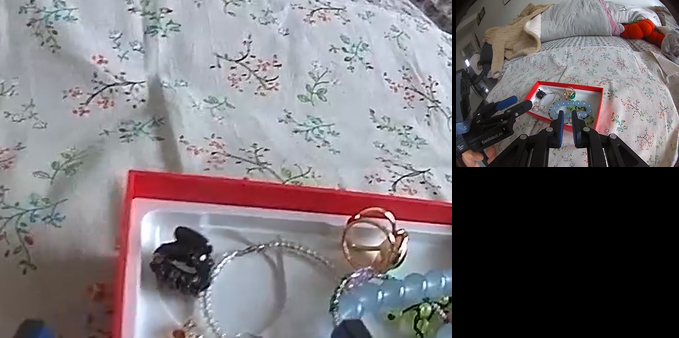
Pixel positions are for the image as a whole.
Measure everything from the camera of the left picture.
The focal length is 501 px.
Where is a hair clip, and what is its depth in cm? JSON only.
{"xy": [182, 260], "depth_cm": 18.3}
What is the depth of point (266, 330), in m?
0.180
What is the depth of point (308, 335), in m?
0.180
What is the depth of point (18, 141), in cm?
29.5
